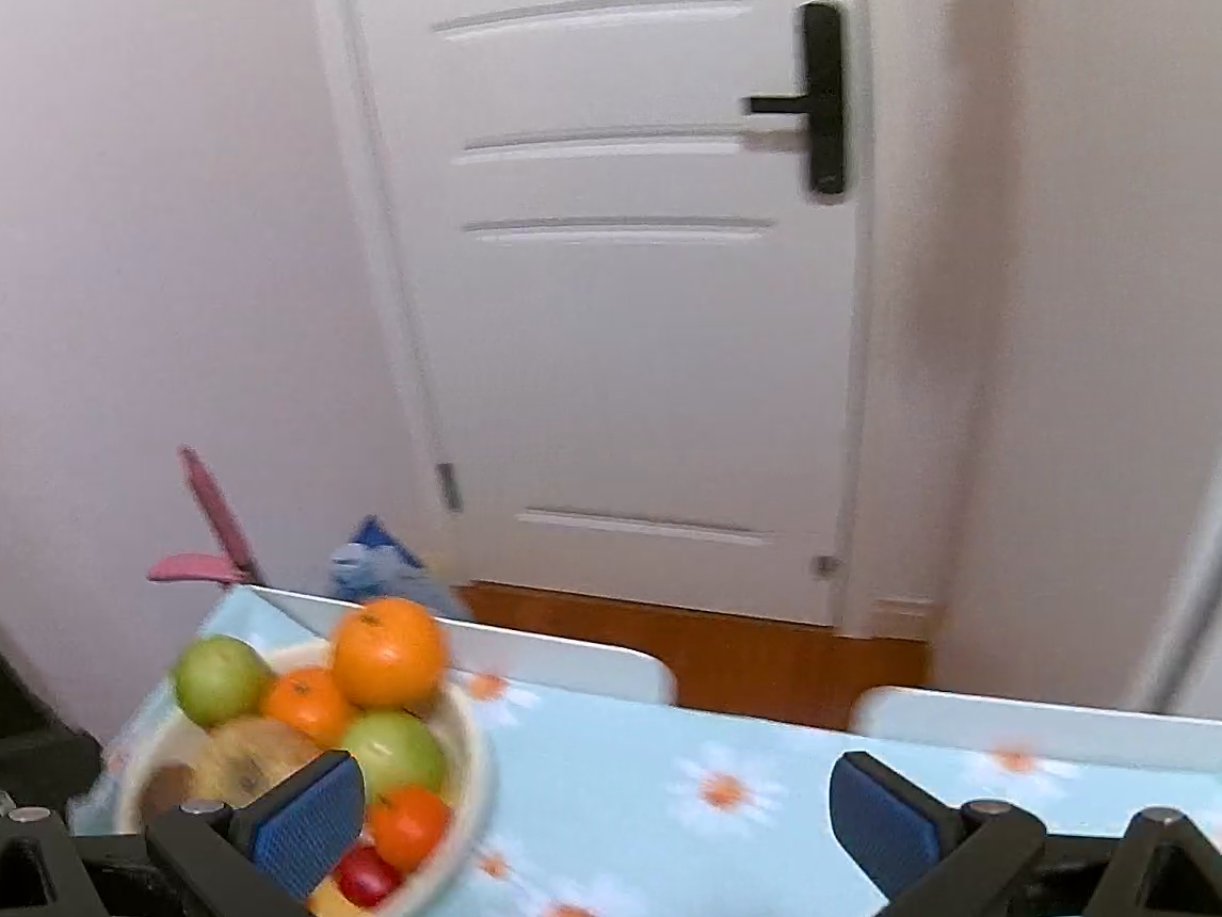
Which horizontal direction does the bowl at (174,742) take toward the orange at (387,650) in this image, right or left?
Right.
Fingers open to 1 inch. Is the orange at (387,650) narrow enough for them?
Nope.
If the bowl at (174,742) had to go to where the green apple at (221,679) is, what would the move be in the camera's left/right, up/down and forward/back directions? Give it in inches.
Right by 1.7 inches, up by 1.6 inches, back by 0.9 inches.
